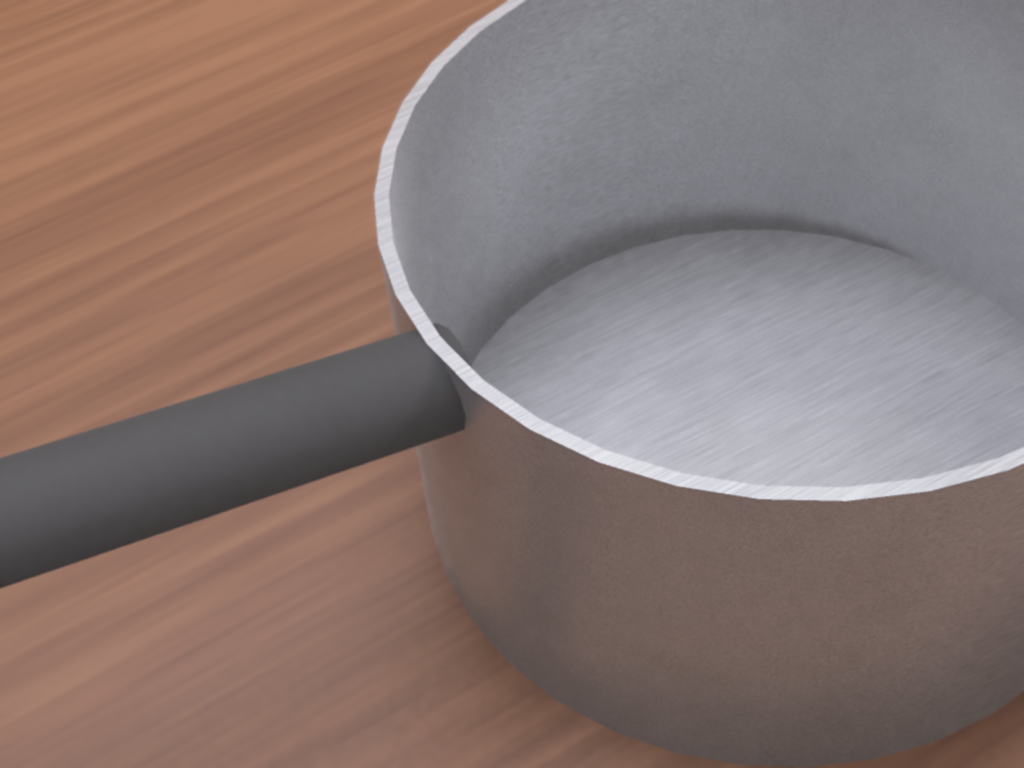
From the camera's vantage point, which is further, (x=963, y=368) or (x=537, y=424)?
(x=963, y=368)

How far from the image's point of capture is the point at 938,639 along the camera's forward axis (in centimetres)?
36.2

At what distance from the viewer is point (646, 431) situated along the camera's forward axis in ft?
1.485

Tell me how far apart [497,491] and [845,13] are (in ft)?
0.524

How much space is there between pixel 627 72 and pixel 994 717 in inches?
6.90

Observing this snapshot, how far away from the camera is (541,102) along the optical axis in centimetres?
44.4

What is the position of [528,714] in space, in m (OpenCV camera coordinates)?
(0.004, 0.073, 0.406)

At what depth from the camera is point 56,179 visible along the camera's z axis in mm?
533

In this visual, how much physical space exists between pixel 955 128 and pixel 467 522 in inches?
6.39

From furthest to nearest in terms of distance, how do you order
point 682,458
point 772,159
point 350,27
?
point 350,27 > point 772,159 > point 682,458

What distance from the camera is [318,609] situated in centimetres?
42.7

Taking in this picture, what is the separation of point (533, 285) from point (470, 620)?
0.329 ft

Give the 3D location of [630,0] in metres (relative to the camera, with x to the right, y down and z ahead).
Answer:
(0.028, -0.091, 0.438)

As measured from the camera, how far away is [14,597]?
17.10 inches

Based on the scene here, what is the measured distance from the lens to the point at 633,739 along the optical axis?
40.0cm

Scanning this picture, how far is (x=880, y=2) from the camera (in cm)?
43.8

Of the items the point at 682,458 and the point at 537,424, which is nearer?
the point at 537,424

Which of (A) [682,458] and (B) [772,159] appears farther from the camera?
(B) [772,159]

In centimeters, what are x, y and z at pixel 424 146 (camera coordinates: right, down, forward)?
(-1.9, -5.3, 40.9)

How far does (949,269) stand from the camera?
0.481 m

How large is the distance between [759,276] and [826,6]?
76 mm

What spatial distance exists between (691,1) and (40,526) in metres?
0.213

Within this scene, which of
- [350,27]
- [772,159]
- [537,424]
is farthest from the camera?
[350,27]
